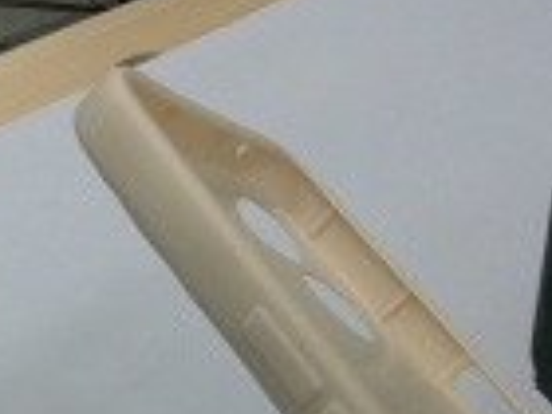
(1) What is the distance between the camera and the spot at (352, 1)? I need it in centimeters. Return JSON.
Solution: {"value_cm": 54.9}
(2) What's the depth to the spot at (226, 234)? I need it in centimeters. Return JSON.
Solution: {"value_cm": 11.8}
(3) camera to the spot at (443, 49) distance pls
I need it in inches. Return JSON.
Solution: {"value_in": 19.9}
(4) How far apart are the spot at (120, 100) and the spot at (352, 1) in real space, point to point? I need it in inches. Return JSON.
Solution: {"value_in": 17.3}
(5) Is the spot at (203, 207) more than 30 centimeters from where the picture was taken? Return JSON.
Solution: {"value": false}
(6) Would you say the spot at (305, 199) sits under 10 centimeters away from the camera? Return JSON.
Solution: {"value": false}
